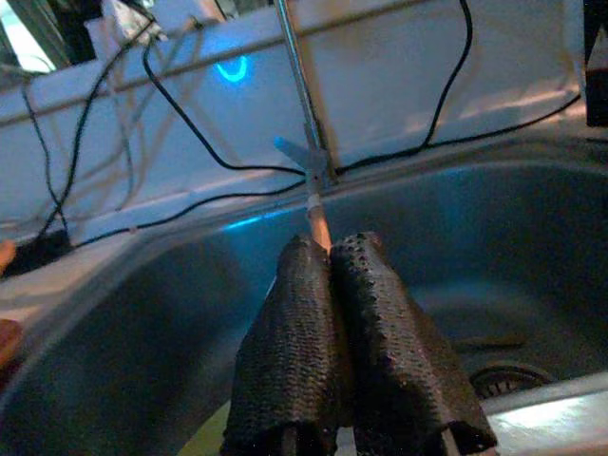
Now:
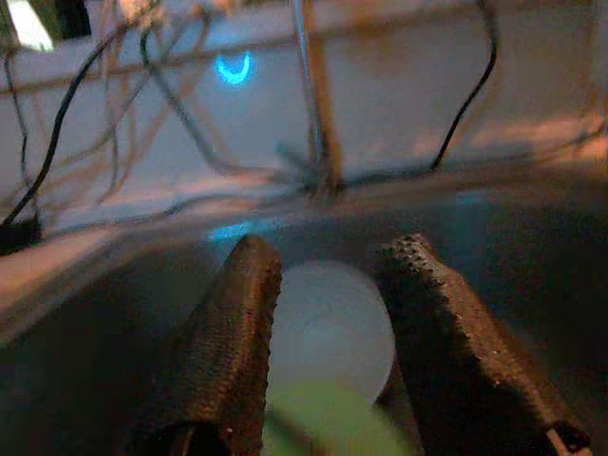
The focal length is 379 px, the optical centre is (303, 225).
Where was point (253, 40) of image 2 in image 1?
[245, 43]
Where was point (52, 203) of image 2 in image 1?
[78, 214]
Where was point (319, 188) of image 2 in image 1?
[320, 175]
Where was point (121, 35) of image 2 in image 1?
[123, 54]
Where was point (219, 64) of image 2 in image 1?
[216, 69]
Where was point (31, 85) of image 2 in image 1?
[48, 108]
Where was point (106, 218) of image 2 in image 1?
[128, 222]
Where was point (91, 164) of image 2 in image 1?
[109, 175]
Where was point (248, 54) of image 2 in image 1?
[242, 57]
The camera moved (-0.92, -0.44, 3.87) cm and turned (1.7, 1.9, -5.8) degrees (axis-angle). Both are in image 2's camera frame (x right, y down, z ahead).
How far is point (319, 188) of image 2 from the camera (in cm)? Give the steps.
In image 1: (320, 175)
Lens distortion: small
Corrected for the turn = (320, 175) rotated by (-1.7, -1.9, 5.8) degrees = (312, 188)
Parallax in x = 312 - 319 = -7 px, too small to triangulate
Depth ~ 48.7 cm
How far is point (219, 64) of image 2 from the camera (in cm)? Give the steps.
In image 1: (216, 69)
Lens distortion: small
Corrected for the turn = (216, 69) rotated by (-1.7, -1.9, 5.8) degrees = (219, 72)
Parallax in y = 72 - 64 = 8 px, too small to triangulate
Depth ~ 48.2 cm
